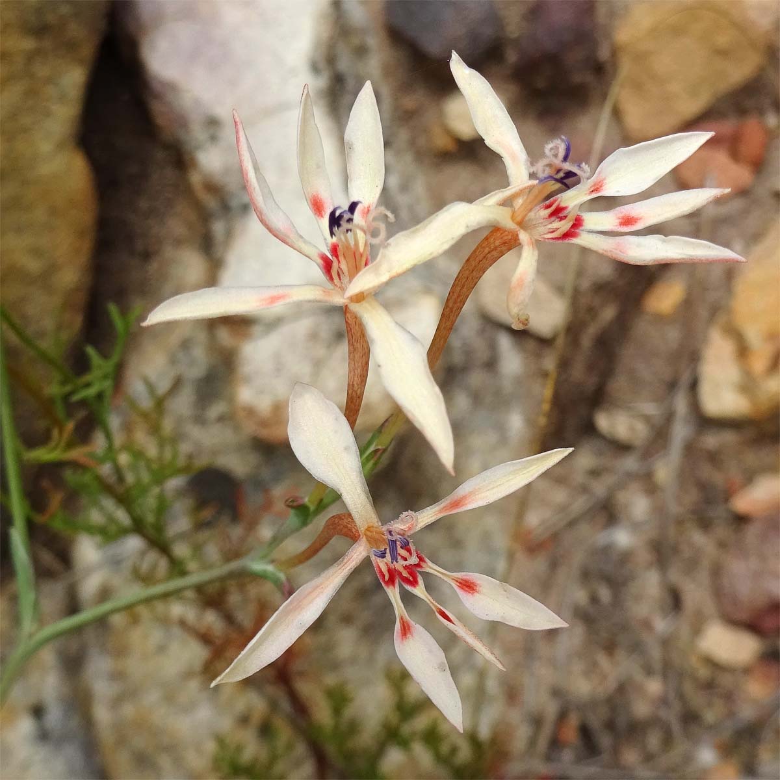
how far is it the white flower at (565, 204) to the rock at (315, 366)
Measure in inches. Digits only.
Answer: 3
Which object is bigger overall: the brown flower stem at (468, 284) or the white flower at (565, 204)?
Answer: white flower
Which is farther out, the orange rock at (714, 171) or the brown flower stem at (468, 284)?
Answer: orange rock
